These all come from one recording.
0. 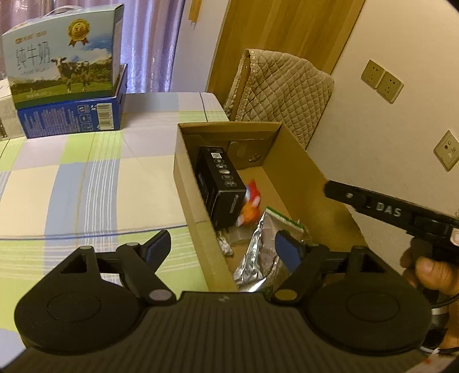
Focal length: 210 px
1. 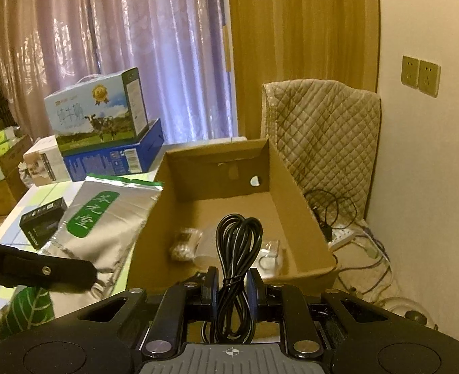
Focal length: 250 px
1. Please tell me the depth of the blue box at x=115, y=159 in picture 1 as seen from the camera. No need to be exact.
About 68 cm from the camera.
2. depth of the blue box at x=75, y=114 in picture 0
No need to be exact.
I'd estimate 39 cm.
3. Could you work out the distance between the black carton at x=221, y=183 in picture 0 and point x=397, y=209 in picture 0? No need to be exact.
My estimate is 23 cm.
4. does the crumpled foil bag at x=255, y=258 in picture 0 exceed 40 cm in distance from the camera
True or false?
false
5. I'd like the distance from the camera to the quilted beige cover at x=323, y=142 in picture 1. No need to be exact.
I'd estimate 80 cm.
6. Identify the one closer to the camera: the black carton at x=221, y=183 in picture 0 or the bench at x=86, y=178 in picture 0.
It's the black carton.
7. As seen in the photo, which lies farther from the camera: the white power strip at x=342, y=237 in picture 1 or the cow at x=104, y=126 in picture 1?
The white power strip, by depth.
